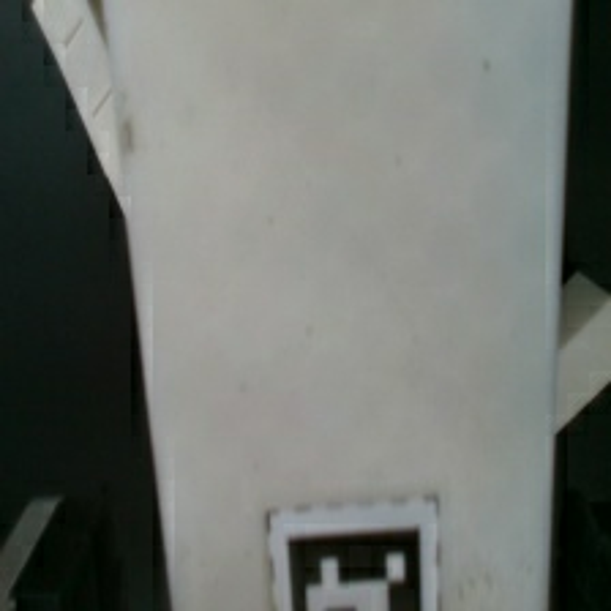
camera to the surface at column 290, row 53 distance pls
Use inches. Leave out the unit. 2
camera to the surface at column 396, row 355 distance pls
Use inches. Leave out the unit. 2
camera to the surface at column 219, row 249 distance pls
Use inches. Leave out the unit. 2
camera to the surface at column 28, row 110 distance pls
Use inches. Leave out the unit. 8
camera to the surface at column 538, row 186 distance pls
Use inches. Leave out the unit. 2
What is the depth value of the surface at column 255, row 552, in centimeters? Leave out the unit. 6
